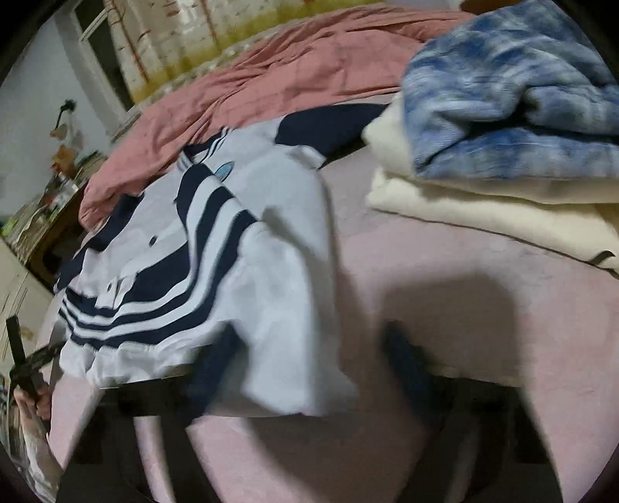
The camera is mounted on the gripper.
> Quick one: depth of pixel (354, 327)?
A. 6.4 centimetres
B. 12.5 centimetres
B. 12.5 centimetres
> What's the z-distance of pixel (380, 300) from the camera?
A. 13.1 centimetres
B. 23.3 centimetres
A. 13.1 centimetres
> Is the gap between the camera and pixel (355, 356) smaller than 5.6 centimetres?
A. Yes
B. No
B. No
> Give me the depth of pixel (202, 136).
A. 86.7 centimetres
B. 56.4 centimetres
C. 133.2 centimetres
B. 56.4 centimetres
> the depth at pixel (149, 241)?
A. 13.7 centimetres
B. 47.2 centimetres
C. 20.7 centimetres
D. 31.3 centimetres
D. 31.3 centimetres
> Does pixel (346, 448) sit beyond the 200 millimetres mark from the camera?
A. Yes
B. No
B. No
